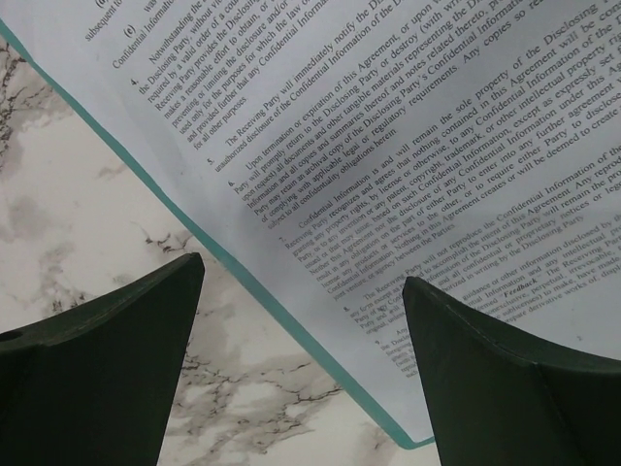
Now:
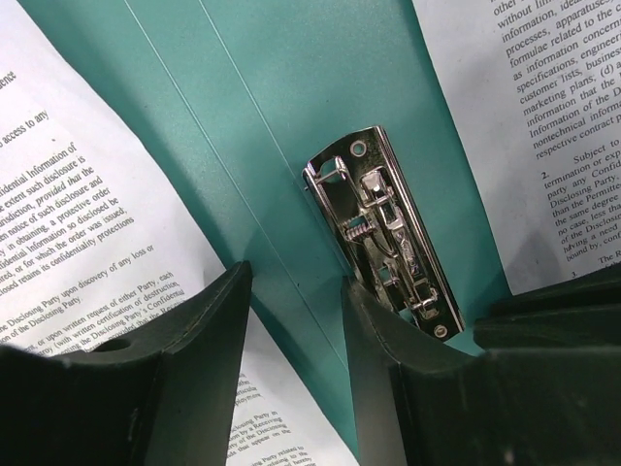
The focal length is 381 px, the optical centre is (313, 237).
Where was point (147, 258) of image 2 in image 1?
out of view
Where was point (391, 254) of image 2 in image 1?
out of view
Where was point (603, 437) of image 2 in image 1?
on the gripper
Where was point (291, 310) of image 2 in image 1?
out of view
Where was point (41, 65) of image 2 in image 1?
out of view
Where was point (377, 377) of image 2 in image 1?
on the gripper
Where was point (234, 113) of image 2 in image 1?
out of view
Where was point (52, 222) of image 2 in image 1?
out of view
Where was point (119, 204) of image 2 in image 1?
out of view
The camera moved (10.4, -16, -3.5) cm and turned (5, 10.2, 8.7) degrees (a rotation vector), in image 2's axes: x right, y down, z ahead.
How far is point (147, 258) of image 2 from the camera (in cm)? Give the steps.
Same point in image 1: out of view, so can't triangulate
Depth ≈ 14.5 cm
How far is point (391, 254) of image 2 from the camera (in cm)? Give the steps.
Same point in image 1: out of view, so can't triangulate
Depth ≈ 14.3 cm
